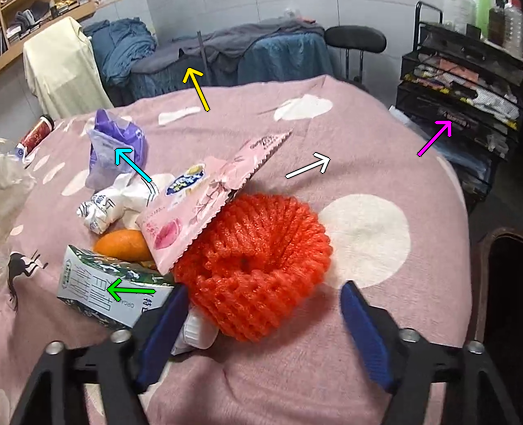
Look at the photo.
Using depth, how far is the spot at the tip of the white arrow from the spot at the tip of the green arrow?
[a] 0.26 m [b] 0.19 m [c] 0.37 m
b
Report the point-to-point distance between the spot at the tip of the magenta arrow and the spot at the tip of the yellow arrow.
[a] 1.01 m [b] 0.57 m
a
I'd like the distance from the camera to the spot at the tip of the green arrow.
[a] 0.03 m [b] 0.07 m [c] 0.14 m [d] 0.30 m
c
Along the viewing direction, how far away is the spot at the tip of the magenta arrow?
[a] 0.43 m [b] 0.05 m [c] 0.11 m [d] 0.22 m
a
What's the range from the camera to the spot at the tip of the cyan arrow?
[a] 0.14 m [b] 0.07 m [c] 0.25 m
c
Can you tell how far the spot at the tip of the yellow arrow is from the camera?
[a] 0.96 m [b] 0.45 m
a
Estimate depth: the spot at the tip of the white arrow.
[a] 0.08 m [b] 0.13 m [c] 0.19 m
c
